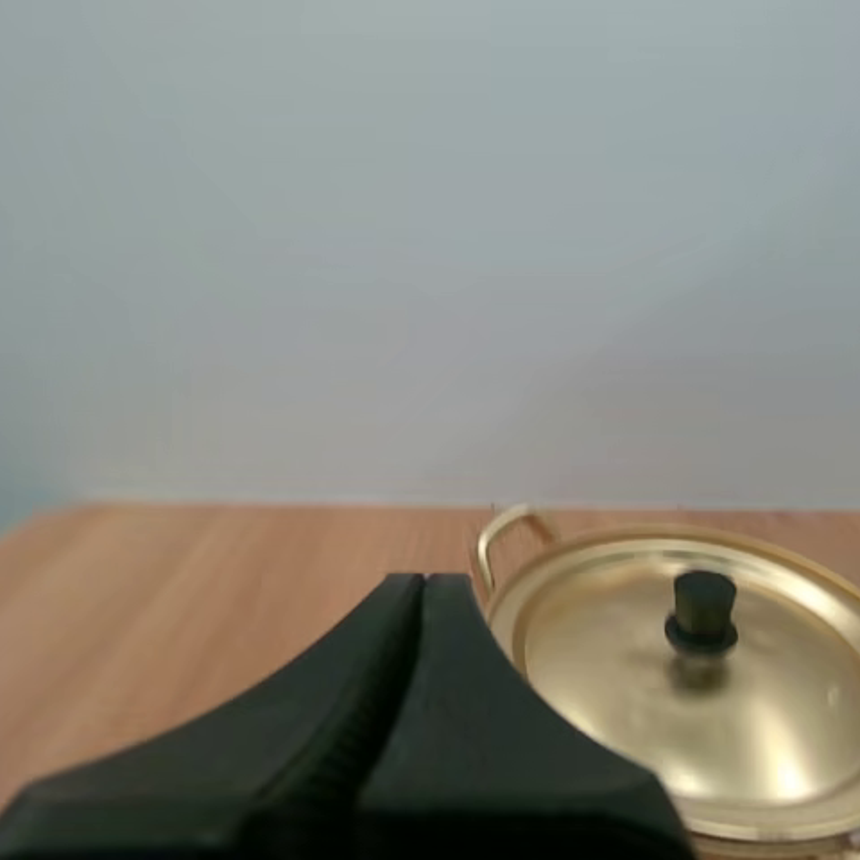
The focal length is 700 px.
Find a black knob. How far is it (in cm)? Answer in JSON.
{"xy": [699, 627], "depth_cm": 25.3}
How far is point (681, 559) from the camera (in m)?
0.321
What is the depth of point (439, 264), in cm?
44.9
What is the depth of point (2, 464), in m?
0.514
